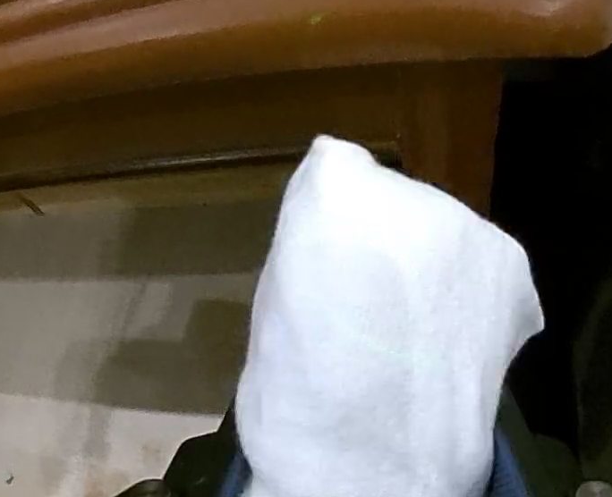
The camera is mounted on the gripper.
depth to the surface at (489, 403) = 9 cm.
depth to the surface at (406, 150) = 17 cm.
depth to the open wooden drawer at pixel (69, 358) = 31 cm.
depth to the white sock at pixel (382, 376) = 9 cm.
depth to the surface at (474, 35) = 9 cm.
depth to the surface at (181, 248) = 34 cm.
